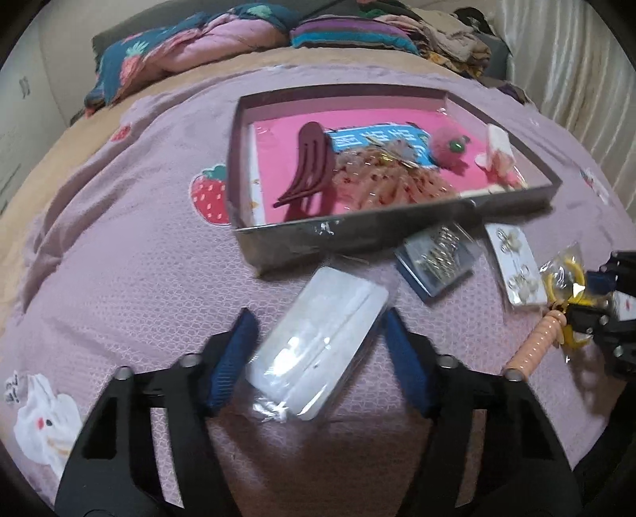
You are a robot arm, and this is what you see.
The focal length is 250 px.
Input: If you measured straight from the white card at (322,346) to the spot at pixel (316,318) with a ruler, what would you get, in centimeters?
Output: 1.3 centimeters
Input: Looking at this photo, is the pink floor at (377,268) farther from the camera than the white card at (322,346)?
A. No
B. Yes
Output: B
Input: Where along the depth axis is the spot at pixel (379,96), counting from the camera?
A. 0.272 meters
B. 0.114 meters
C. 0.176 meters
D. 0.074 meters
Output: A
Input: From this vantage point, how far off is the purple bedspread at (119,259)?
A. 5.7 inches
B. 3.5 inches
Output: A
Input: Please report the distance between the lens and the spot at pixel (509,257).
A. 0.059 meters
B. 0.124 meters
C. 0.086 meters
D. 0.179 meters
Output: B
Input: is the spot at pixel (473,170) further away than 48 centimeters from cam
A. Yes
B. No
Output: B
